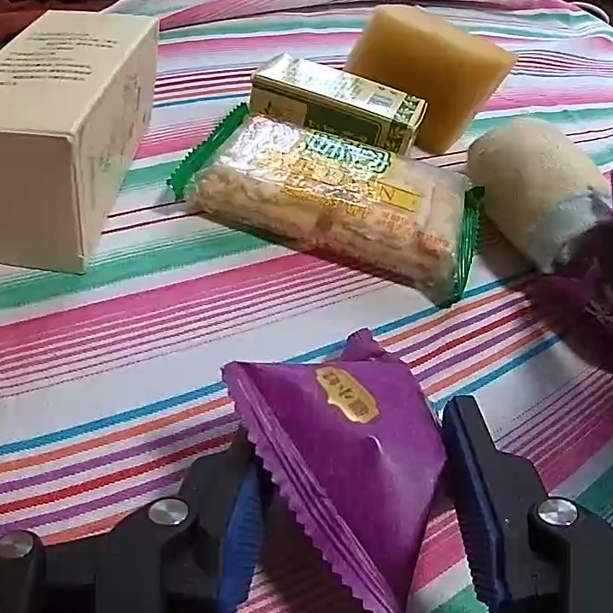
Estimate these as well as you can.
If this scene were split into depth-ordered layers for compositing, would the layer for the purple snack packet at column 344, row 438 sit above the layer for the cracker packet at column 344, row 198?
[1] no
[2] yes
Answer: [2]
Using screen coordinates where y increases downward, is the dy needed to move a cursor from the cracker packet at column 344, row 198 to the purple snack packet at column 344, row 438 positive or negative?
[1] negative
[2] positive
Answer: [2]
